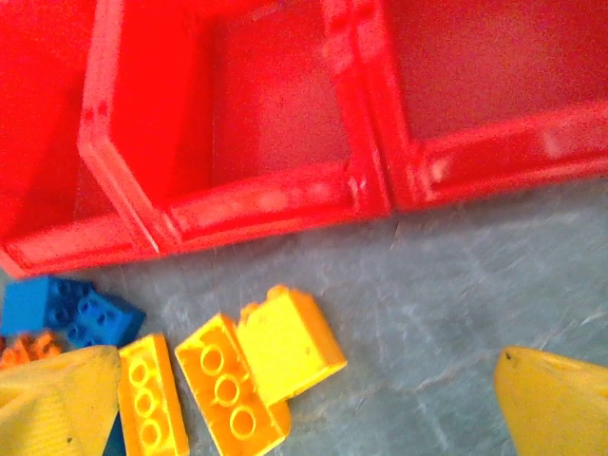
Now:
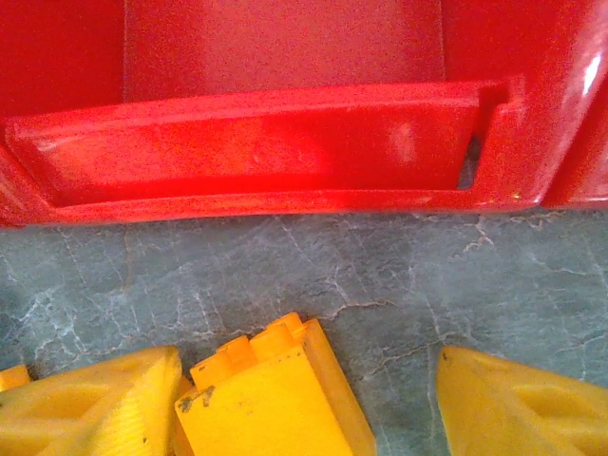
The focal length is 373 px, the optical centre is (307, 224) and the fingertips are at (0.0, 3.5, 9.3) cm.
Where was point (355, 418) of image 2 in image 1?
[326, 338]
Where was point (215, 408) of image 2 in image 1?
[249, 326]
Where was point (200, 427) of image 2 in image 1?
[245, 332]
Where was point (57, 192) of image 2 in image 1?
[184, 232]
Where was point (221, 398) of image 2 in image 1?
[252, 320]
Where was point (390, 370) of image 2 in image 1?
[355, 321]
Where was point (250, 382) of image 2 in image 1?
[264, 309]
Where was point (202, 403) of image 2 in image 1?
[243, 324]
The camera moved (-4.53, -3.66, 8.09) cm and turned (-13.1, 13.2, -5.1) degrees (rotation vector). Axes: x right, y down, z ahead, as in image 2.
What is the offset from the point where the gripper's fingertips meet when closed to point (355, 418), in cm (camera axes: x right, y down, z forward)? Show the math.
Same point in image 1: (326, 338)
Lens distortion: small
Corrected for the turn = (326, 338) rotated by (13.1, -13.2, 5.1) degrees = (234, 248)
Parallax in y = 248 - 418 = -170 px
Pixels from centre = 248 - 224 = 24 px
Depth = (focal length * move down - pixels from centre * move ahead) / parallax = (373 * (-3.66) - 24 * 8.09) / (-170) = (-1365.18 - 194.16) / (-170) = -1559.34 / (-170) = 9.2 cm
Right of the camera = (x - centre x) * depth / focal length = (355 - 307) * 9.2 / 373 = 1.2 cm
Down from the camera = (y - centre y) * depth / focal length = (418 - 224) * 9.2 / 373 = 4.8 cm
From the fingertips = (right, down, depth) - fingertips = (1.2, 4.8, 9.2) - (0.0, 3.5, 9.3) = (1.2, 1.3, -0.1) cm
Would the fingertips close on that exact spot? maybe
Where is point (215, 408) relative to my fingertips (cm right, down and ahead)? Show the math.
Same point in image 1: (249, 326)
Lens distortion: small
Corrected for the turn = (249, 326) rotated by (13.1, -13.2, 5.1) degrees = (154, 232)
Parallax in y = 232 - 408 = -176 px
Pixels from centre = 232 - 224 = 8 px
Depth = (focal length * move down - pixels from centre * move ahead) / parallax = (373 * (-3.66) - 8 * 8.09) / (-176) = (-1365.18 - 64.72) / (-176) = -1429.9 / (-176) = 8.1 cm
Right of the camera = (x - centre x) * depth / focal length = (215 - 307) * 8.1 / 373 = -2.0 cm
Down from the camera = (y - centre y) * depth / focal length = (408 - 224) * 8.1 / 373 = 4.0 cm
From the fingertips = (right, down, depth) - fingertips = (-2.0, 4.0, 8.1) - (0.0, 3.5, 9.3) = (-2.0, 0.5, -1.2) cm
Would the fingertips close on that exact spot? maybe
